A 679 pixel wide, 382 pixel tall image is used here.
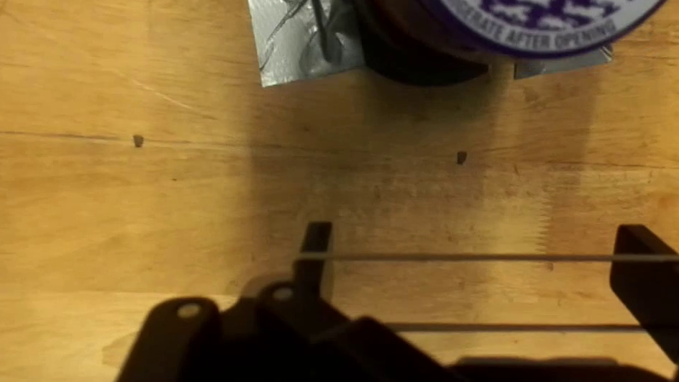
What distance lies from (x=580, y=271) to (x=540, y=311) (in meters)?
0.029

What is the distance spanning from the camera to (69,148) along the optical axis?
247 millimetres

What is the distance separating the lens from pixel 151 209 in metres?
0.256

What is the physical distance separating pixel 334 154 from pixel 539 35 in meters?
0.149

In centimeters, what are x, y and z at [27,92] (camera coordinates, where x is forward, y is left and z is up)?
(24.0, 13.6, 4.3)

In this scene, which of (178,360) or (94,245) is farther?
(94,245)

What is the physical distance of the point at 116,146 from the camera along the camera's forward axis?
0.247 meters

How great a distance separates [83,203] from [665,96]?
279mm

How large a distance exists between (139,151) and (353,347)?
0.187m

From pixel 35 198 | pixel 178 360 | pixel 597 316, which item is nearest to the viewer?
pixel 178 360

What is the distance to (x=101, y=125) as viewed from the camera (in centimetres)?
24.4

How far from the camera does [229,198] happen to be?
0.833ft

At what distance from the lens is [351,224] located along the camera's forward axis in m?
0.258

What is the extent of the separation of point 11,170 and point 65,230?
0.116 ft

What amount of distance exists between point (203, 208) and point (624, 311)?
223mm

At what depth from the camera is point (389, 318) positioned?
275 millimetres

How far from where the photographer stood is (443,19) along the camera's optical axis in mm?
105

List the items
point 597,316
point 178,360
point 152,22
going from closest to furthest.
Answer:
1. point 178,360
2. point 152,22
3. point 597,316

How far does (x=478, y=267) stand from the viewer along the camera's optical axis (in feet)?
0.874

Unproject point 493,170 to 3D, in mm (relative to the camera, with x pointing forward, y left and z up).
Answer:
(250, -74, 10)

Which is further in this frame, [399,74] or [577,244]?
[577,244]

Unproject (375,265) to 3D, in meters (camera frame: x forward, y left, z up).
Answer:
(0.266, -0.018, -0.037)
